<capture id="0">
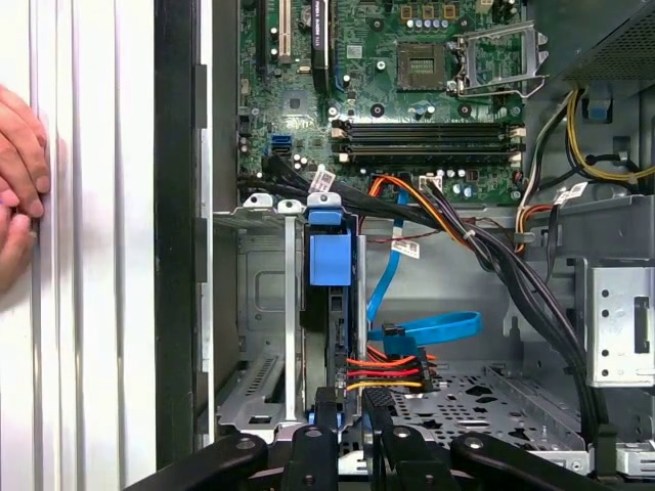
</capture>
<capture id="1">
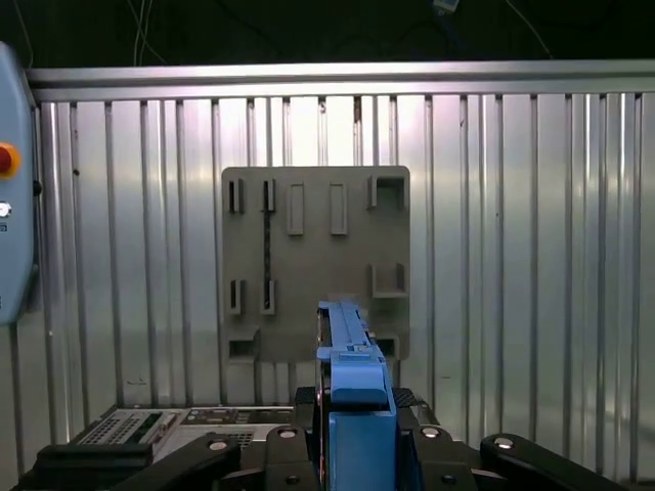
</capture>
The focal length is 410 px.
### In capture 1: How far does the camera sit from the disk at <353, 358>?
143 millimeters

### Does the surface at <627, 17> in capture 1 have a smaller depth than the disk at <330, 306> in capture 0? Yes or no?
no

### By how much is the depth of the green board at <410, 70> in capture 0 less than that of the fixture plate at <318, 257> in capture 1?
101 millimeters

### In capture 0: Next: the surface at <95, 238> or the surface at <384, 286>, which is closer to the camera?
the surface at <384, 286>

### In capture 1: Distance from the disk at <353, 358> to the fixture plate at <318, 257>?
309 millimeters

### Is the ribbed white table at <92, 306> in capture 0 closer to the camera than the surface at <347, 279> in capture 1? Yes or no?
yes

